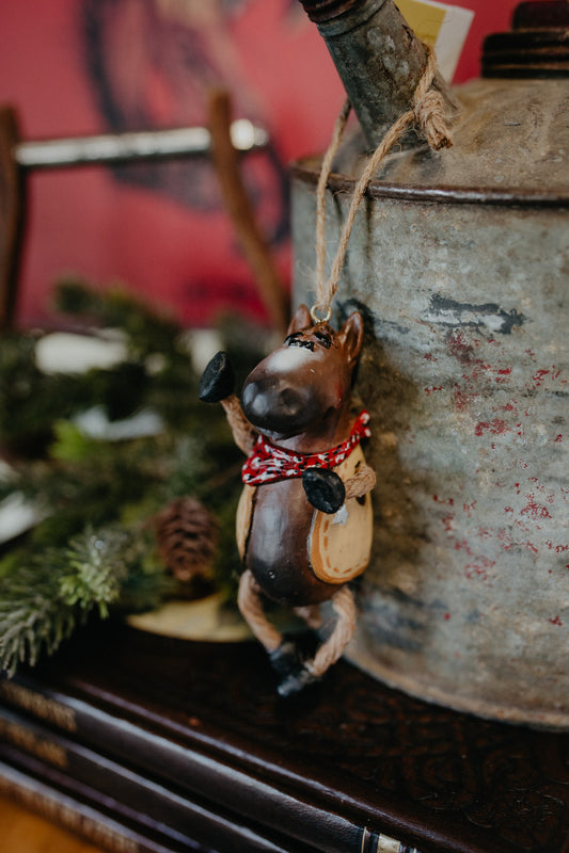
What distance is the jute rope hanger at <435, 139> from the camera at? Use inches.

The jute rope hanger at <435, 139> sits about 12.8 inches away.

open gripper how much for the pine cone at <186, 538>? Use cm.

About 2.4 centimeters across.

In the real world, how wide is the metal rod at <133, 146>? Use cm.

Just about 1.3 centimeters.

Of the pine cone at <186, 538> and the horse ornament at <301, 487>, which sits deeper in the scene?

The pine cone is deeper.

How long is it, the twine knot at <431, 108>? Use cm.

I'd guess 3.2 centimeters.

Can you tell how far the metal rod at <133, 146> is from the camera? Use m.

Around 0.512 meters.

